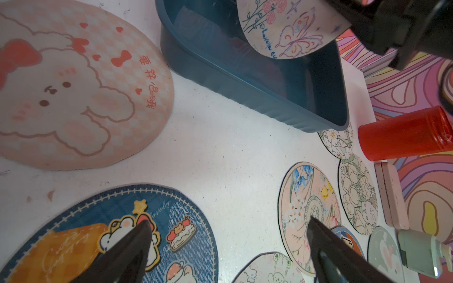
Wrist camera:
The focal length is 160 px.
- Is the bear coaster near (110,235) leftward or rightward of the gripper? Reply in plain English.
- Left for the bear coaster near (110,235).
- gap between jaw tips and the floral coaster near (309,208)? I need it in millimeters. Reply in plain English.
- 256 millimetres in a straight line.
- How far is the bear coaster near (110,235) beyond where the jaws currently end, along the gripper axis? I need it in millimeters. Reply in plain English.
- Around 32 millimetres to go.
- in gripper frame, up/down to the bear coaster near (110,235)? I need it in millimeters. Reply in plain English.
- I'd say 54 millimetres down.
